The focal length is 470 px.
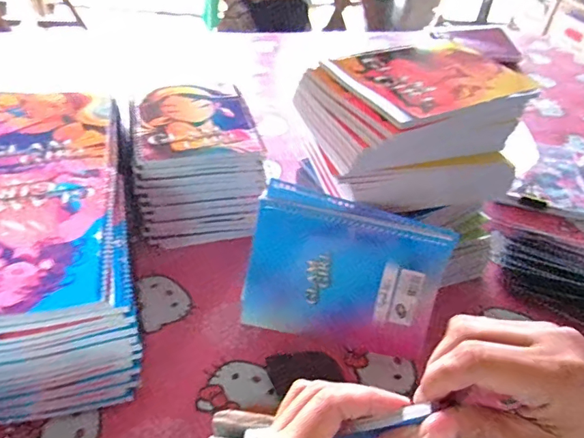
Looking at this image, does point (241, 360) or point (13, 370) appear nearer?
point (13, 370)

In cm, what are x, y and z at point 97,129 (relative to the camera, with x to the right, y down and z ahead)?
(-24.4, -11.2, 60.0)

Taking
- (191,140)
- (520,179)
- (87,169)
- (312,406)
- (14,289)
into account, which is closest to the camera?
(312,406)

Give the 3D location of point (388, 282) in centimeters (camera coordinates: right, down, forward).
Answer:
(10.1, 6.6, 49.2)

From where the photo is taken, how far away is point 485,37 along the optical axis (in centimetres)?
123.4

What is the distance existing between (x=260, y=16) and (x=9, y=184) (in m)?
1.579

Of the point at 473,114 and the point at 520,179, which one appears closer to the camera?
the point at 473,114

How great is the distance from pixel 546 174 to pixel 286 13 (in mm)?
1307

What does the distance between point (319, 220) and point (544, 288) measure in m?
0.321

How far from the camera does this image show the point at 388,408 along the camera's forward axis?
0.234m

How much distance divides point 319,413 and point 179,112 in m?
0.506

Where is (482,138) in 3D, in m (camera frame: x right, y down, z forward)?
(0.208, -0.087, 0.514)

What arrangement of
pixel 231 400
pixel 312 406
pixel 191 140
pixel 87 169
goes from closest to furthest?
pixel 312 406 < pixel 231 400 < pixel 87 169 < pixel 191 140

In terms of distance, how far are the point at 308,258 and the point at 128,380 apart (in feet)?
0.688

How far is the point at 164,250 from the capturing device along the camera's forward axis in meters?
0.612

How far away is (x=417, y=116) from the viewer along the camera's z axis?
0.442 metres

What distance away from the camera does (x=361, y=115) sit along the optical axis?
0.458 metres

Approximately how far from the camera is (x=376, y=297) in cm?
49.9

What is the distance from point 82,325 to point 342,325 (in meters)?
0.258

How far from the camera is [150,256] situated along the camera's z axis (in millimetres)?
606

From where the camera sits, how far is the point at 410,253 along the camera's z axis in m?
0.477

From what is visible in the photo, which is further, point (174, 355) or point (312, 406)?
point (174, 355)

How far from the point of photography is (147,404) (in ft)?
1.500
